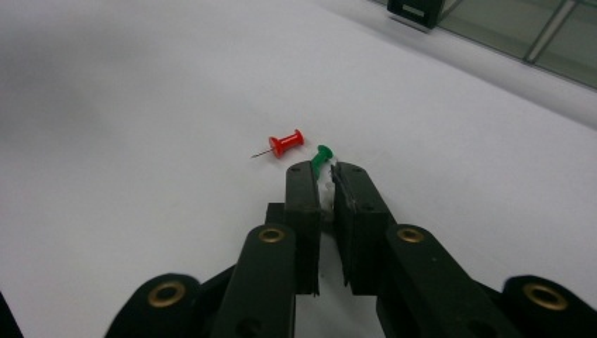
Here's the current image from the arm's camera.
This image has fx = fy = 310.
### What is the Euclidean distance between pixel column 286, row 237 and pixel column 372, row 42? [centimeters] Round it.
They're about 13 centimeters apart.

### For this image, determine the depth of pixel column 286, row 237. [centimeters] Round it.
It's roughly 6 centimeters from the lens.

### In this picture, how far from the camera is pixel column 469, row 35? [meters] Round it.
It's 0.15 meters away.

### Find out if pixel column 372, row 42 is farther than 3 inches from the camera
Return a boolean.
true

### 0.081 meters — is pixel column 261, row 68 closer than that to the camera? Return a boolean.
false

